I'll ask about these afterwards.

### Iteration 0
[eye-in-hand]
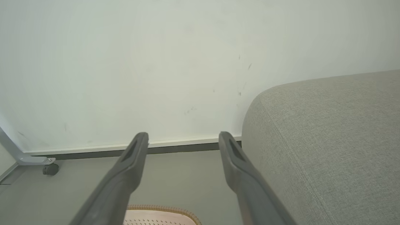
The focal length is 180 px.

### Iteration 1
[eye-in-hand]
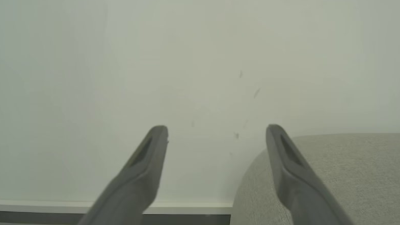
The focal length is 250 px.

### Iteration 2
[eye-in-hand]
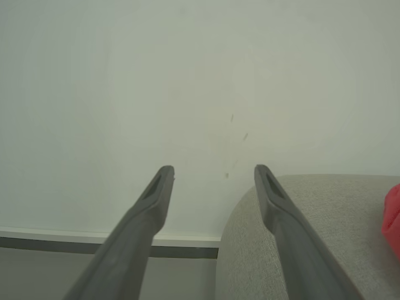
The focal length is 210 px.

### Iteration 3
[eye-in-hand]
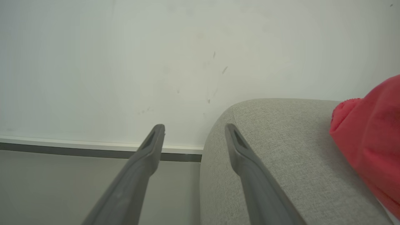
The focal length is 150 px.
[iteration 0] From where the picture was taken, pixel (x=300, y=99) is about 382 mm away.
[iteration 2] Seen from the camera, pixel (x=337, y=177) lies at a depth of 263 mm.
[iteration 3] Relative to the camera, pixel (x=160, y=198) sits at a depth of 429 mm.
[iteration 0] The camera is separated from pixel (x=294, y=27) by 533 mm.
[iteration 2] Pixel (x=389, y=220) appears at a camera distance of 139 mm.
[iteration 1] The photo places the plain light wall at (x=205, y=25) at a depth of 410 mm.
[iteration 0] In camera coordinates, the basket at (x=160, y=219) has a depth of 422 mm.
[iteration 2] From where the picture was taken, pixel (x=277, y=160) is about 407 mm away.
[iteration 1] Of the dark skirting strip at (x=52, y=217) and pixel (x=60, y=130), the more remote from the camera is the dark skirting strip at (x=52, y=217).
